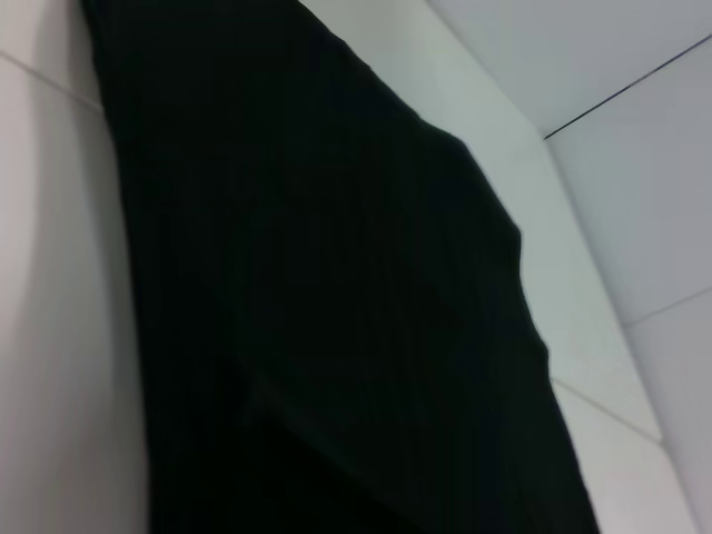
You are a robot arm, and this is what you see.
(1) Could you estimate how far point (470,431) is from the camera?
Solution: 0.466 metres.
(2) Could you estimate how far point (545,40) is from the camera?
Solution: 1.038 metres.
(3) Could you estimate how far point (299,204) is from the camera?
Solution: 0.427 metres.
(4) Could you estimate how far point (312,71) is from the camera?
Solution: 0.535 metres.
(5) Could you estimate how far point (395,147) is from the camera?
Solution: 0.602 metres.
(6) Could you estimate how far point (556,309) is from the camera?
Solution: 0.784 metres.
